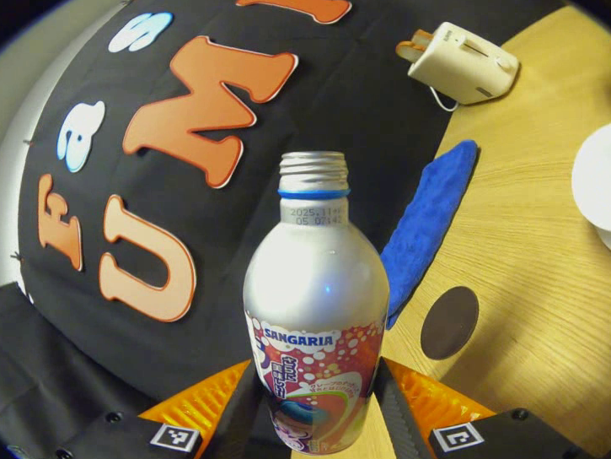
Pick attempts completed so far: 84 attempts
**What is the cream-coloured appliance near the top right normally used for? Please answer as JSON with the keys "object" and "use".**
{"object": "toaster", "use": "toasting slices of bread"}

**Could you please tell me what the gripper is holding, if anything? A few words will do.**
A silver Sangaria bottle

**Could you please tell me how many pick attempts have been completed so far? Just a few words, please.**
84 attempts

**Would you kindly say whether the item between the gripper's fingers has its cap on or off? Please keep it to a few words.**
The cap is off

**Which object, point (495, 394) or the dark round coaster at (449, 322), has more distance to the camera?**
the dark round coaster at (449, 322)

